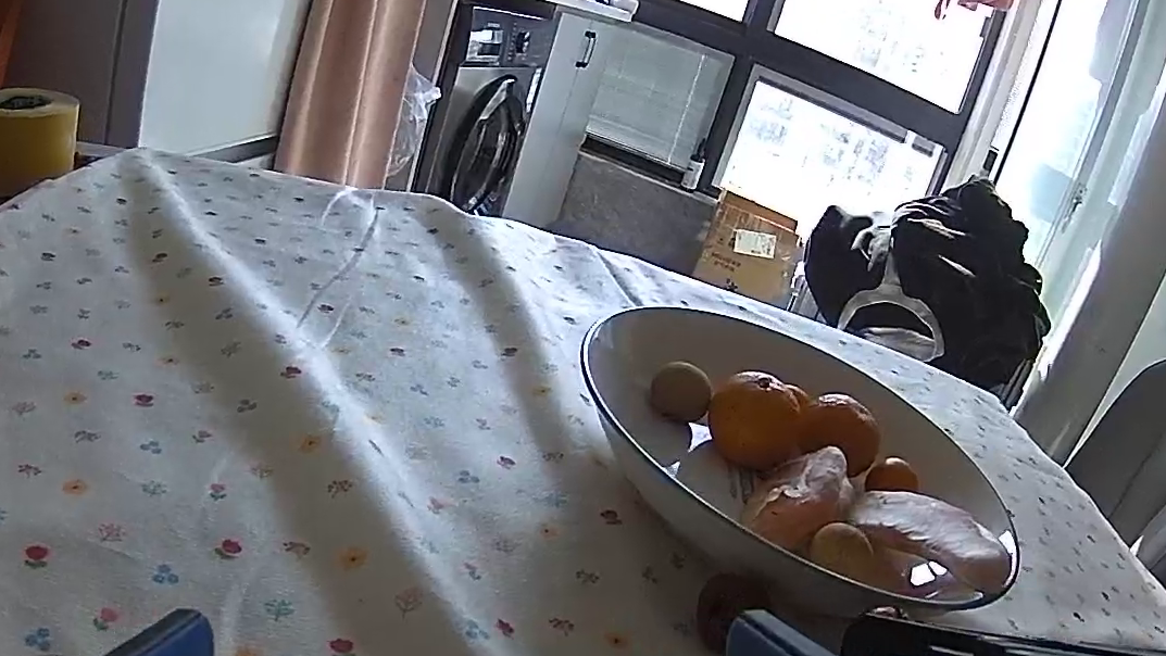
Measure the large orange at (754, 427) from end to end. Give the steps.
Physical span ≈ 4.1 cm
Edges: (753, 469), (756, 372)
Apparent span = √((756 − 753)² + (469 − 372)²) = 97 px
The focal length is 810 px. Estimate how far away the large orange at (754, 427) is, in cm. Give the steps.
Depth = focal length × physical span ÷ apparent span = 810 × 4.1 ÷ 97 = 34.2 cm
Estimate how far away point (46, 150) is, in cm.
41.0
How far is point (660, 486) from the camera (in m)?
0.263
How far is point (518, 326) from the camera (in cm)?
39.8
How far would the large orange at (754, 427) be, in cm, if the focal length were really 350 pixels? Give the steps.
Depth = focal length × physical span ÷ apparent span = 350 × 4.1 ÷ 97 = 14.8 cm
